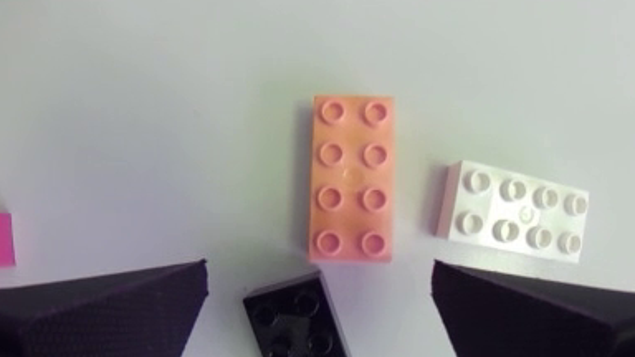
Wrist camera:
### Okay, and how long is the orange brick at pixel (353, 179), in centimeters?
6.2 cm

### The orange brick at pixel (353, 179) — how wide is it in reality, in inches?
1.2 in

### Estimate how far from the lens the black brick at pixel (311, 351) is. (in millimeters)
130 mm

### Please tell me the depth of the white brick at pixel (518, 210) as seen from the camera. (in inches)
5.2 in

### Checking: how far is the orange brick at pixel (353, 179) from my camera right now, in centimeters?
13.8 cm

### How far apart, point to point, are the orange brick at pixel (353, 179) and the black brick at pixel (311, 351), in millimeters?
67 mm

